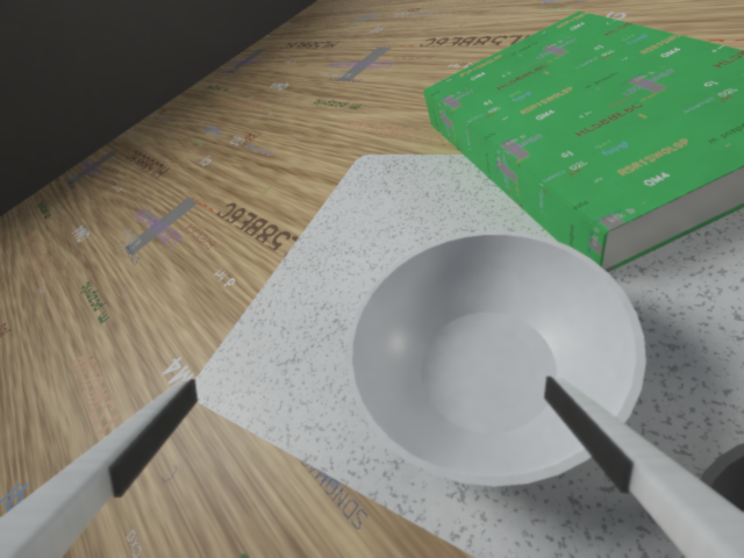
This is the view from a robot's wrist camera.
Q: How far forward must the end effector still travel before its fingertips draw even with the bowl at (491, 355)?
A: 8.8 cm
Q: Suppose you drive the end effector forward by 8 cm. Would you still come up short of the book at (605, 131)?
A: yes
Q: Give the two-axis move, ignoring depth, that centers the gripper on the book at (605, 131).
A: right by 14.2 cm, up by 8.6 cm
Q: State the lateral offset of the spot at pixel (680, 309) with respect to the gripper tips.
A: right by 15.1 cm
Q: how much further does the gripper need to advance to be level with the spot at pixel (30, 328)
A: 26.2 cm
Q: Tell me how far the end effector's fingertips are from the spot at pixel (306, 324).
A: 16.1 cm
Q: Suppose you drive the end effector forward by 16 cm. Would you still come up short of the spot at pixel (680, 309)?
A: no
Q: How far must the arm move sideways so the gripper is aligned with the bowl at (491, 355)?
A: right by 6.3 cm
